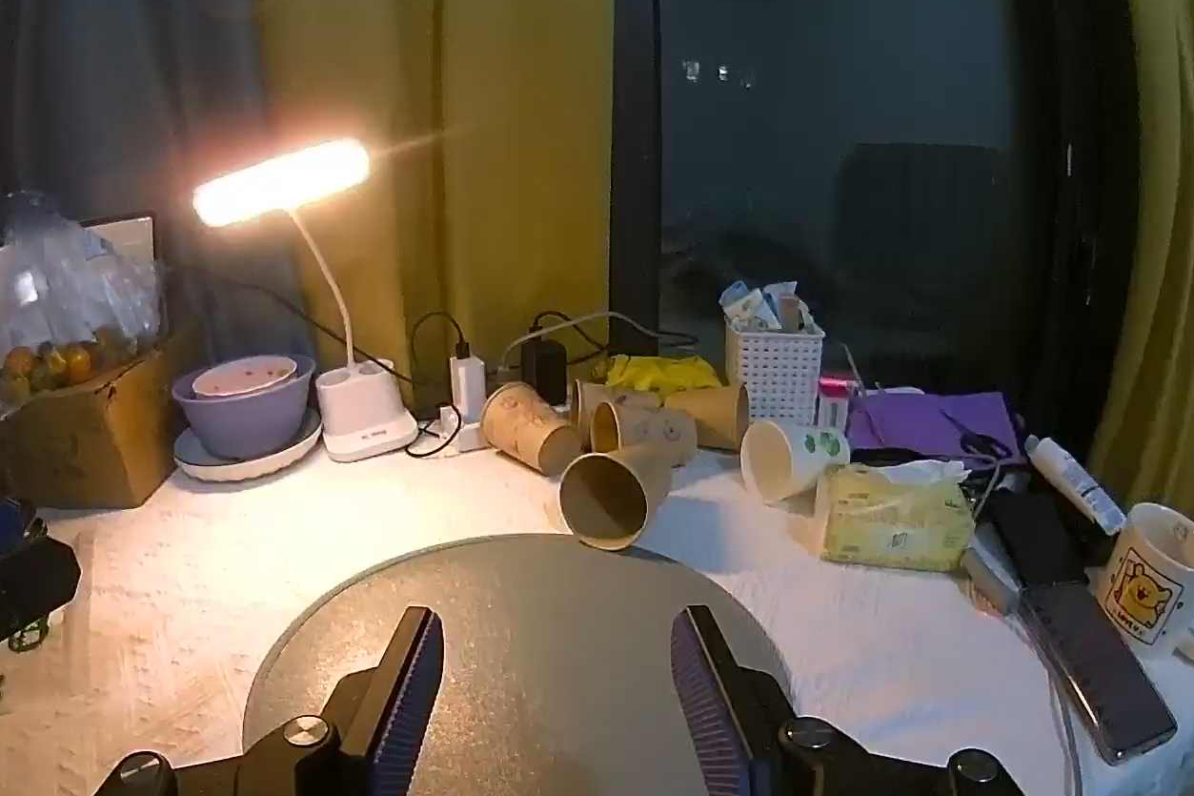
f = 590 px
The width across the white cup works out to 6.2 cm.
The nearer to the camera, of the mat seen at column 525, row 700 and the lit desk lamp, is the mat.
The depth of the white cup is 46.1 cm.
